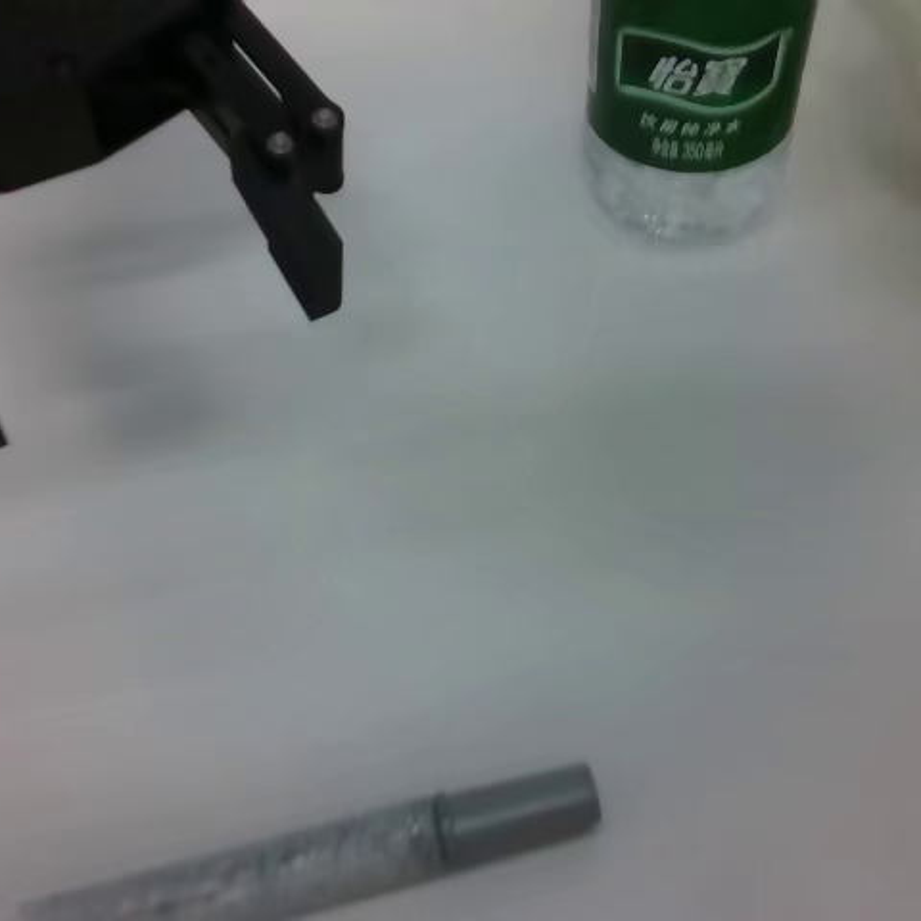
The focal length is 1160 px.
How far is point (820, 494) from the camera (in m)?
0.29
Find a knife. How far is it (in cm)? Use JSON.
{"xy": [321, 856], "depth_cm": 22.5}
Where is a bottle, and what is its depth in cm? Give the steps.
Pixel: (703, 114)
Edges: (585, 114), (790, 123)
Span in pixels = sqrt((790 - 585)**2 + (123 - 114)**2) = 205 px
Real span ~ 5.6 cm
Depth = focal length * real span / span in pixels = 1160 * 5.6 / 205 = 31.7 cm
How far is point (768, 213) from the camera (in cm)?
35.0
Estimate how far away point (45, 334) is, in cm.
32.6
